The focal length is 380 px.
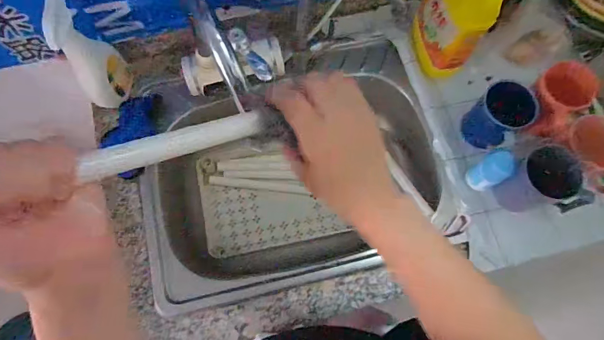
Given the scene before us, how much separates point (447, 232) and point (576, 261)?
0.198 metres

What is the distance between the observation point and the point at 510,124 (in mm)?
621

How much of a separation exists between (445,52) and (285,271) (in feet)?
1.438

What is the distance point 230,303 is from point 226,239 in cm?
16.9

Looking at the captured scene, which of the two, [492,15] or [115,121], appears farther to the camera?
[115,121]

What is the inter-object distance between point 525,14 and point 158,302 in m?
0.773

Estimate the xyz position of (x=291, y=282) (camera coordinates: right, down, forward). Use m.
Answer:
(-0.017, 0.180, 0.614)

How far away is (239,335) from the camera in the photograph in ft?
1.937

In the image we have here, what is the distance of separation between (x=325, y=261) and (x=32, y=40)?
59.0 centimetres

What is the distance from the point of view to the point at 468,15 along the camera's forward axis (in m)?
0.564

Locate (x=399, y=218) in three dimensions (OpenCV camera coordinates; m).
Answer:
(0.175, 0.088, 0.692)

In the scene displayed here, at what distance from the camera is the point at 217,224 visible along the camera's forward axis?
763 millimetres

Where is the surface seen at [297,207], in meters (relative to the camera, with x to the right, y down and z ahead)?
(-0.010, 0.076, 0.772)

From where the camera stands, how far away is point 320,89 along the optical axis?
2.374ft

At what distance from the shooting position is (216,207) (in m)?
0.772

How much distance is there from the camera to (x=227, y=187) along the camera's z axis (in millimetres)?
787

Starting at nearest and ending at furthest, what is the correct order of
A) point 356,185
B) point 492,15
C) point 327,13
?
1. point 492,15
2. point 327,13
3. point 356,185

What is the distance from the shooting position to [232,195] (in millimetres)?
786

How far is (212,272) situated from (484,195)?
1.537ft

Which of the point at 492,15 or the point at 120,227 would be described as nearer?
the point at 492,15

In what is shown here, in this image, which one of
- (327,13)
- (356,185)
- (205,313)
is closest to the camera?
(205,313)

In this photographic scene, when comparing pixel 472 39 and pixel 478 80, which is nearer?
pixel 472 39

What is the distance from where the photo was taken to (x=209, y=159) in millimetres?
777
